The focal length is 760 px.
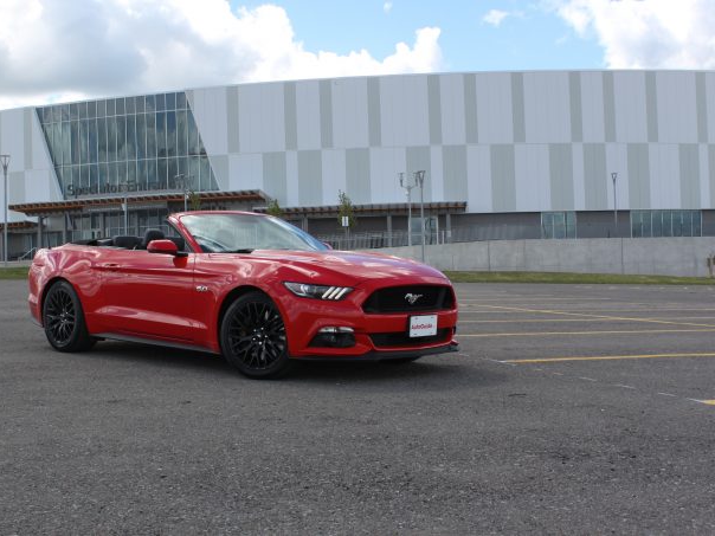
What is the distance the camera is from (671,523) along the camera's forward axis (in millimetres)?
3005

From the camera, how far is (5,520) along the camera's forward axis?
2.94m

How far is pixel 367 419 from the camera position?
16.0 ft

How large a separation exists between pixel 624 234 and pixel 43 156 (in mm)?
48640

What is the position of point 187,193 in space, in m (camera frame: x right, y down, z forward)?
(-12.76, -5.60, 57.13)

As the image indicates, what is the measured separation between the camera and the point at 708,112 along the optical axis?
2413 inches

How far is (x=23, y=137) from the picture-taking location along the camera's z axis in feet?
220

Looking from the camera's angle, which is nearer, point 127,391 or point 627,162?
point 127,391

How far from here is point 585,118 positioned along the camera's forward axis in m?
59.2

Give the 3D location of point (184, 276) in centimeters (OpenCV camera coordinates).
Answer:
(-157, 7, 687)

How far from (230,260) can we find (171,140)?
5901 cm

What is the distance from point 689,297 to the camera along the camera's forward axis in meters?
21.6

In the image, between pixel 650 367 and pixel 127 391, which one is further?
pixel 650 367

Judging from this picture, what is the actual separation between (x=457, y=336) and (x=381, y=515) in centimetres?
701

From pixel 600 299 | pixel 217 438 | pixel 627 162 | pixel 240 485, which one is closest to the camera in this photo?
pixel 240 485

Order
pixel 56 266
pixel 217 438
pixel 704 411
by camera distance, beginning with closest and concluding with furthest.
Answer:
pixel 217 438
pixel 704 411
pixel 56 266

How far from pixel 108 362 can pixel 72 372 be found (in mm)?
619

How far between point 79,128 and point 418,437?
67.6 metres

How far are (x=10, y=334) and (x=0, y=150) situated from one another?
65.1m

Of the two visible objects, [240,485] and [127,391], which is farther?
[127,391]

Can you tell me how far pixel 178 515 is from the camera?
3032mm

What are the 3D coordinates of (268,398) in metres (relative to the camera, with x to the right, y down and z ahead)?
(-0.65, 0.94, 5.53)

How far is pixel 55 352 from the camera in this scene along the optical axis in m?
8.02
